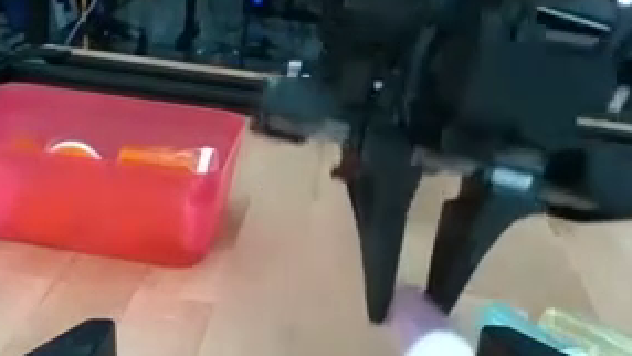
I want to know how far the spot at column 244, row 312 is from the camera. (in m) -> Estimated at 0.400 m.
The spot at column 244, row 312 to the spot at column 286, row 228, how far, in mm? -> Around 117 mm.
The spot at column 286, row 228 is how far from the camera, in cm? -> Approximately 50.8 cm.
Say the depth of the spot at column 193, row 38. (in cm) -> 333.9 cm, roughly.
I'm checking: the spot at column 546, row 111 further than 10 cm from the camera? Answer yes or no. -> yes
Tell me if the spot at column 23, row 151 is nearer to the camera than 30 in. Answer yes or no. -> yes
